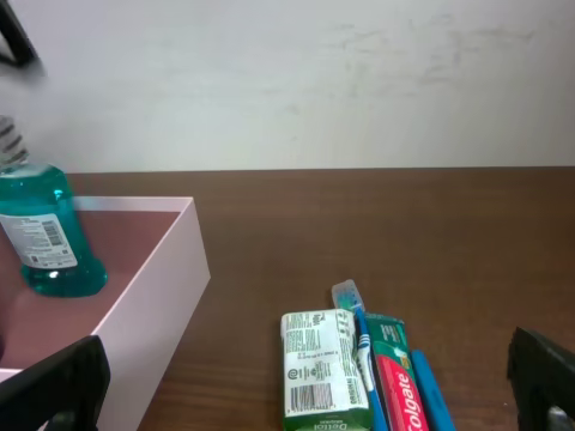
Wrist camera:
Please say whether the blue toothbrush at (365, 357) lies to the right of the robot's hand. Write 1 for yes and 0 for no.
1
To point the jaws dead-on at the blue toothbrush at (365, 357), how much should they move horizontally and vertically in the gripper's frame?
5.2cm right, 14.0cm down
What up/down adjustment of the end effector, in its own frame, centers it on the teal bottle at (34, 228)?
7.7cm down
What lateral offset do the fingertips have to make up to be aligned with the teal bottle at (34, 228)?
22.5cm left
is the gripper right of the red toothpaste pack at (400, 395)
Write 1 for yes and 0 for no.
0
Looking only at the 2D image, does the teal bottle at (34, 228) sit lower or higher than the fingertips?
higher
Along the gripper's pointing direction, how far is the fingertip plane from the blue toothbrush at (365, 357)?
about 14.2cm
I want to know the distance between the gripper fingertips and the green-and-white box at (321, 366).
about 17.7cm
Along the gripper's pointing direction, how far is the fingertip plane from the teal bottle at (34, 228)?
about 22.3cm
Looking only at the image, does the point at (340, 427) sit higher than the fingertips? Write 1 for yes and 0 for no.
0
